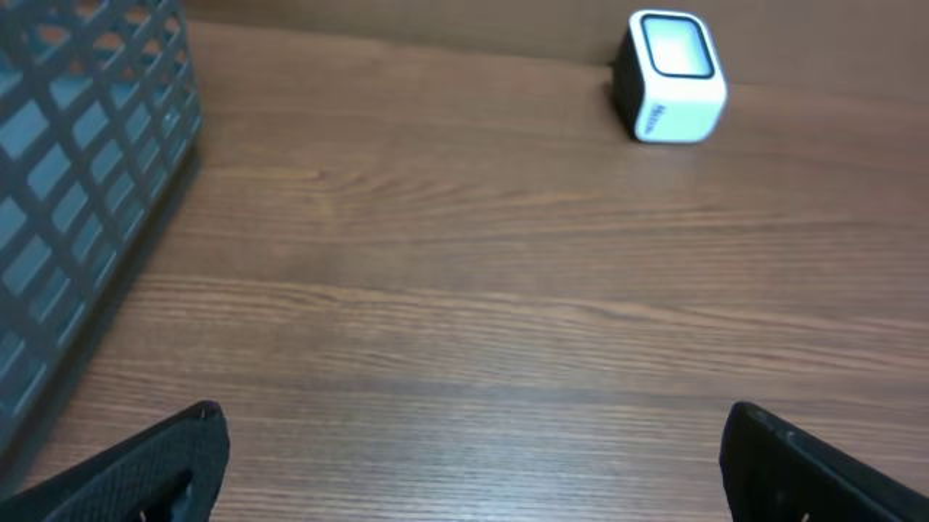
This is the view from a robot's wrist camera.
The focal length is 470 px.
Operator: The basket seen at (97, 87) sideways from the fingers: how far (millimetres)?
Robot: left 186
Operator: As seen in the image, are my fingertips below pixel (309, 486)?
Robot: no
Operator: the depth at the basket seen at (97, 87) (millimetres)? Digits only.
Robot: 236
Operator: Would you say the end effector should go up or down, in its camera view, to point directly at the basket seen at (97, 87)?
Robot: up
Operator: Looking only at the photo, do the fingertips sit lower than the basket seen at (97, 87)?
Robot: yes
